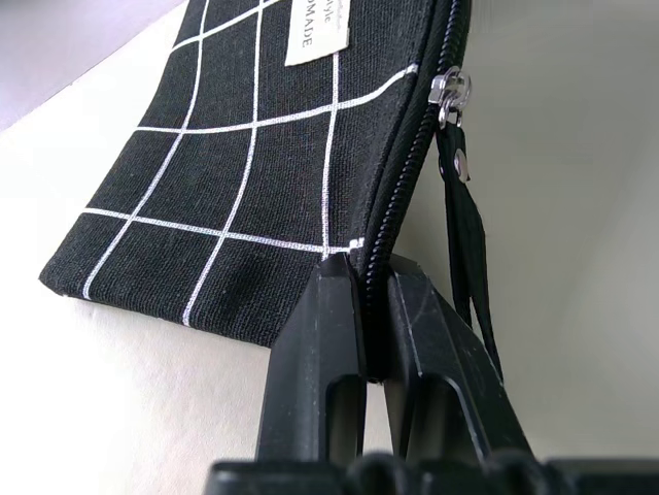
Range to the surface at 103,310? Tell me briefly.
The surface at 103,310 has a depth from the camera of 14.6 centimeters.
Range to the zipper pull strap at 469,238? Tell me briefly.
From the lens, the zipper pull strap at 469,238 is about 8.4 centimeters away.
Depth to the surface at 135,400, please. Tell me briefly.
Measured from the camera, the surface at 135,400 is 13.1 centimeters away.
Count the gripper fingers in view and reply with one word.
Two
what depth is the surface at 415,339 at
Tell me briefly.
The distance from the camera to the surface at 415,339 is 6.4 centimeters.
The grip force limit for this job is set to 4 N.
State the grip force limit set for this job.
4 N
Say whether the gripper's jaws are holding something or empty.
The jaws are closed on the edge of a fabric pouch.
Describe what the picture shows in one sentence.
A black gripper pinches the corner of a black fabric pouch with a white grid pattern and a zipper, over a pale surface.
